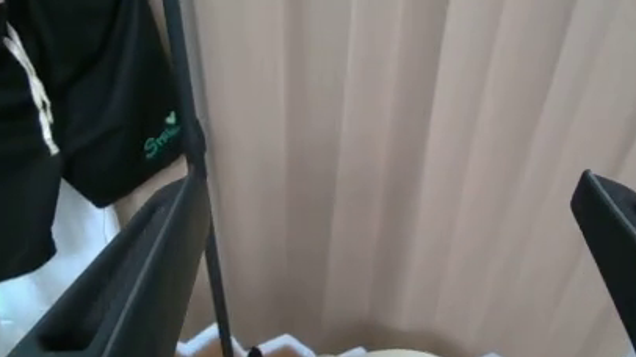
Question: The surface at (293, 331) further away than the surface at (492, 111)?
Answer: Yep.

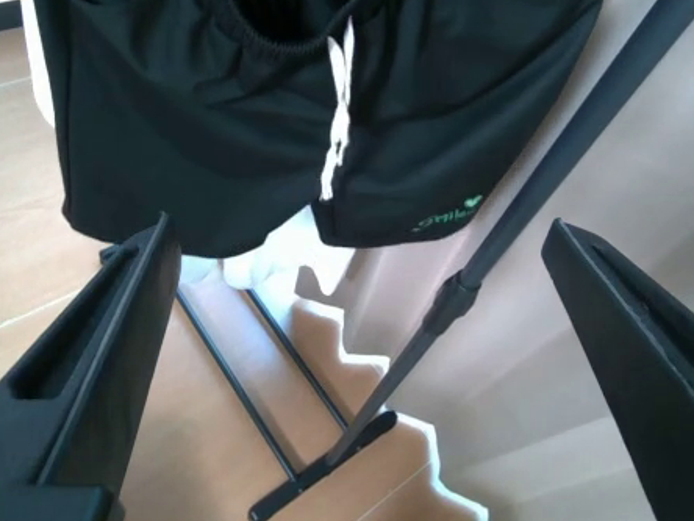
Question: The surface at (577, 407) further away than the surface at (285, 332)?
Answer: Nope.

